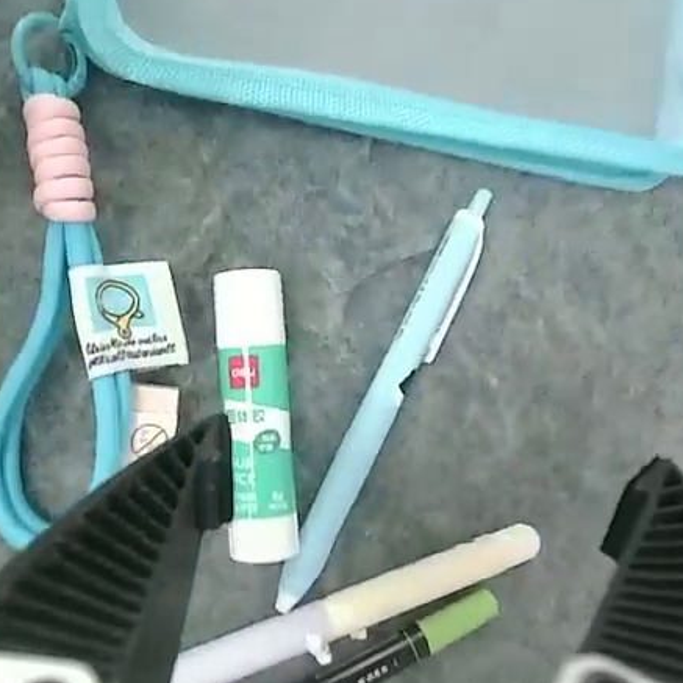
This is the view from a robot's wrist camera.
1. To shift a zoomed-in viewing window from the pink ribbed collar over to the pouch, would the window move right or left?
right
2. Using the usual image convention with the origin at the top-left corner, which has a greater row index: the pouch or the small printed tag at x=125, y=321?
the small printed tag
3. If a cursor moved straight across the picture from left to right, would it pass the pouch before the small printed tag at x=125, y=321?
no
